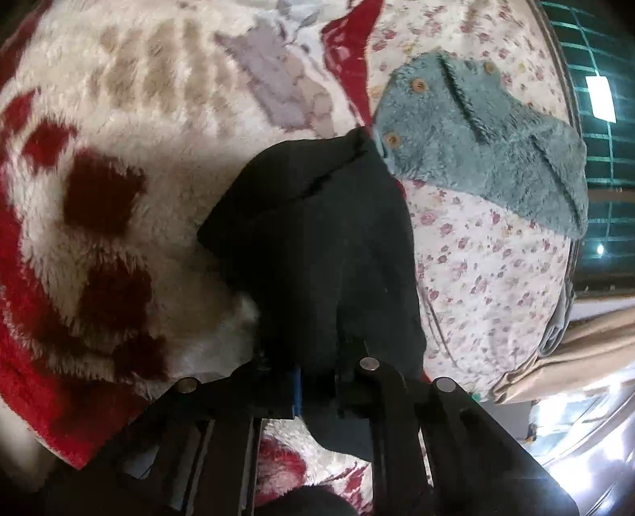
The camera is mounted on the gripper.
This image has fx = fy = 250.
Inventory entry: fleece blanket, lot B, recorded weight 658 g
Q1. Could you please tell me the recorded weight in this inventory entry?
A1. 658 g

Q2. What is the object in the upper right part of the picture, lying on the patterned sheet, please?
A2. It is a folded, fuzzy grey-green garment with buttons.

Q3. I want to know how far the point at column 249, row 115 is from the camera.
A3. Depth: 0.111 metres.

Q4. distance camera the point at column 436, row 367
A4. About 0.661 metres from the camera.

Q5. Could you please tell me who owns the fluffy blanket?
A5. I'm sorry, but the photo doesn't show who owns it.

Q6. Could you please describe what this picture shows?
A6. A black gripper is holding or touching a dark piece of fabric on a bed covered with a floral sheet and a fluffy red and cream blanket, with a folded grey-green garment with buttons nearby.

